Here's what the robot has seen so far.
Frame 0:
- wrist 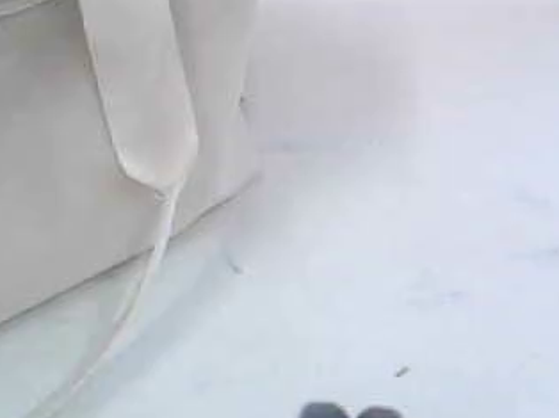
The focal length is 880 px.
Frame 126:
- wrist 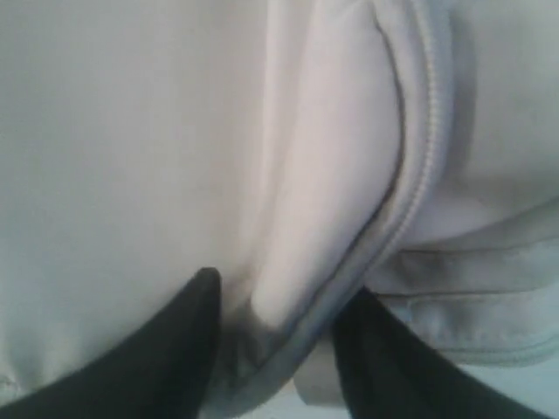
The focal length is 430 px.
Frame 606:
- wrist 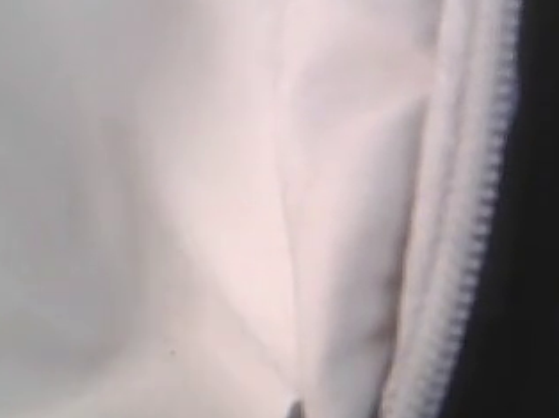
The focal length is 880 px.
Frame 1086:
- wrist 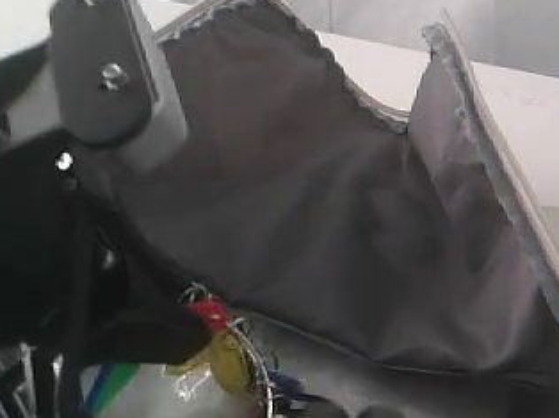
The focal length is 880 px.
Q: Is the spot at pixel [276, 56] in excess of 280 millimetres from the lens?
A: Yes.
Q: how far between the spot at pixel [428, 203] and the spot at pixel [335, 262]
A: 74 millimetres.
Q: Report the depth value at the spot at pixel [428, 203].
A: 501 millimetres.
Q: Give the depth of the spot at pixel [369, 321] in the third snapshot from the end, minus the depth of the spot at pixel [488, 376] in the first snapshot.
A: -250 millimetres.
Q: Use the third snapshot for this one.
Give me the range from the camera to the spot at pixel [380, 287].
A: 93 millimetres.
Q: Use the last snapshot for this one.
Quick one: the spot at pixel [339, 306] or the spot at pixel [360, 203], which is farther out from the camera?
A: The spot at pixel [360, 203].
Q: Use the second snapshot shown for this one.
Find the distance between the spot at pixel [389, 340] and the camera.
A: 84 millimetres.
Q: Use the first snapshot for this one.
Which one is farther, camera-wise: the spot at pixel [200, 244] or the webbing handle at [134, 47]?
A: The spot at pixel [200, 244].
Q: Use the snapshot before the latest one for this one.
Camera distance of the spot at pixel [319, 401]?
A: 93 millimetres.
